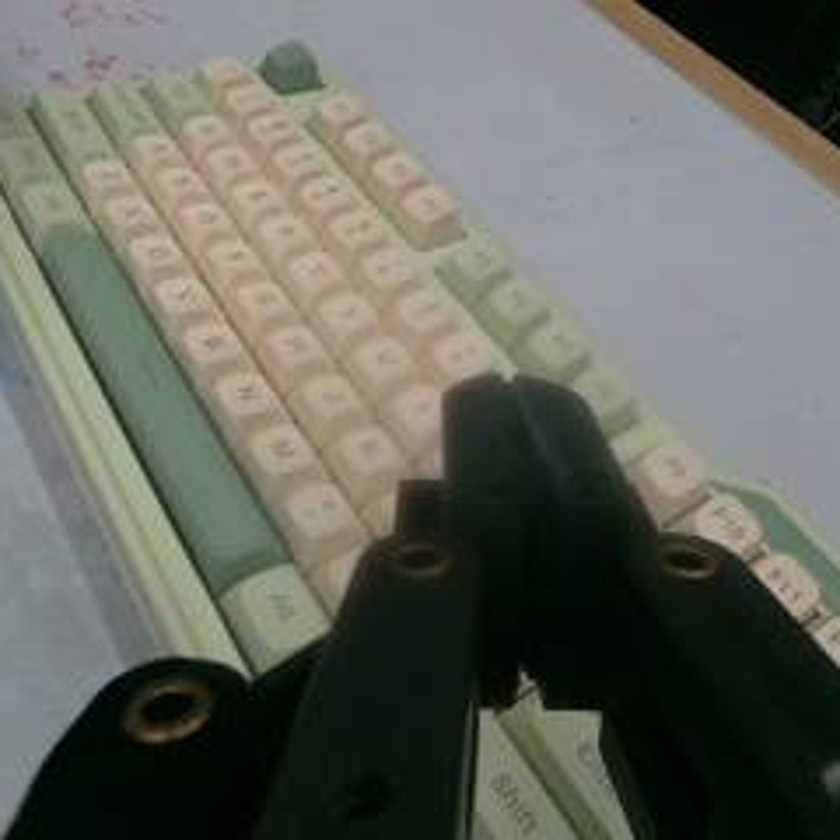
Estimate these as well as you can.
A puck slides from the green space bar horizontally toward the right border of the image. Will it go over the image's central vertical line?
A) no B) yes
B
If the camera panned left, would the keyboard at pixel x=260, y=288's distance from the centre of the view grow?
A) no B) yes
A
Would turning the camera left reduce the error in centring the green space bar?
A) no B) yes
B
